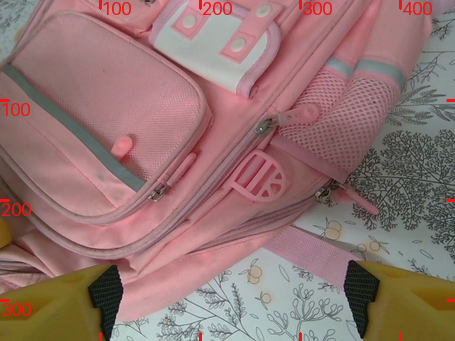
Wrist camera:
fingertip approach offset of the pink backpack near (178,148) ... 111 millimeters.
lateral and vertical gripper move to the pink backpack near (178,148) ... 36 millimeters to the left and 4 millimeters up.
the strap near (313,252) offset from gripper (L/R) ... 63 millimeters to the right.
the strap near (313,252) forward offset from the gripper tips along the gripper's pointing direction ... 93 millimeters.
